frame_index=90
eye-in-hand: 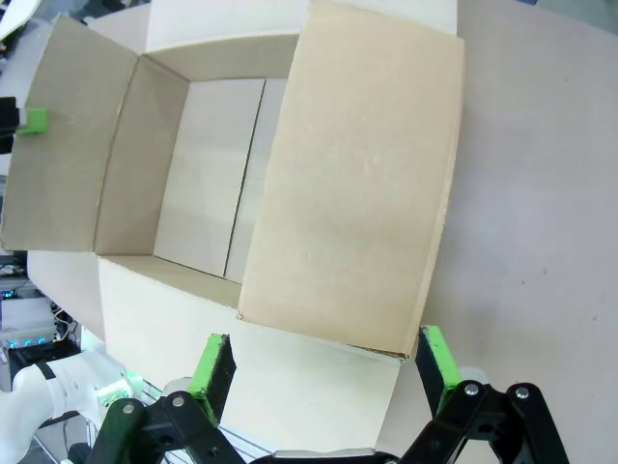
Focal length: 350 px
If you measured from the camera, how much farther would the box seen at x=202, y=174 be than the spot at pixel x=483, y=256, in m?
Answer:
0.112
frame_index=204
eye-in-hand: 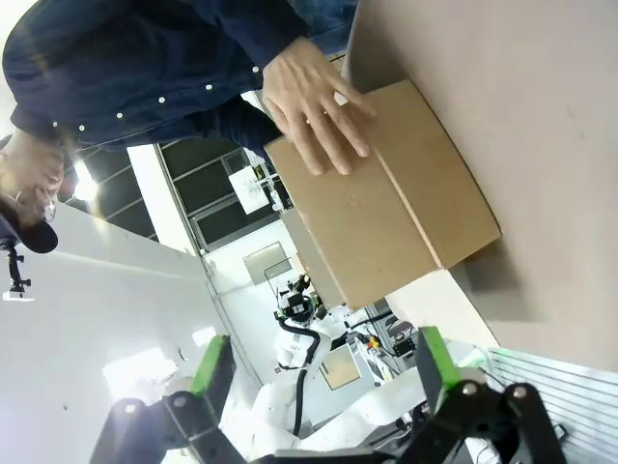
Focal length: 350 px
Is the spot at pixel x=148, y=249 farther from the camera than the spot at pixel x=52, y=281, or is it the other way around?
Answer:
spot at pixel x=148, y=249
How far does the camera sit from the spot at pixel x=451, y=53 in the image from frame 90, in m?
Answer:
0.213
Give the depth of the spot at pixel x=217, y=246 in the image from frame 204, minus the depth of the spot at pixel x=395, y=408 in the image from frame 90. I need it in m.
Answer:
5.617
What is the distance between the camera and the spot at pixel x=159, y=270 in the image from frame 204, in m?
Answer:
4.332
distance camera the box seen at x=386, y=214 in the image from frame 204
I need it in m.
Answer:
0.409
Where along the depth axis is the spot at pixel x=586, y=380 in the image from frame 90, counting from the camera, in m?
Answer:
0.257
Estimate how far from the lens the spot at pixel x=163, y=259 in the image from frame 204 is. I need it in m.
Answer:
4.677
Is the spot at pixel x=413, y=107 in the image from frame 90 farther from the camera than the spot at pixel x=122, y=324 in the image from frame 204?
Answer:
No
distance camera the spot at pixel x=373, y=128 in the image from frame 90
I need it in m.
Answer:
0.217
